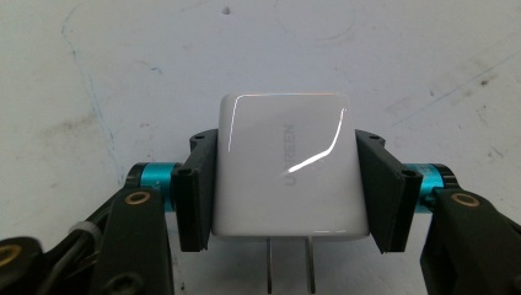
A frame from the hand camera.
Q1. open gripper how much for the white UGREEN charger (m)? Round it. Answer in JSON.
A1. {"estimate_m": 0.04}

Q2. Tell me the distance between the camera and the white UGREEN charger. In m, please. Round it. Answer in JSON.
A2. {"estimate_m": 0.08}

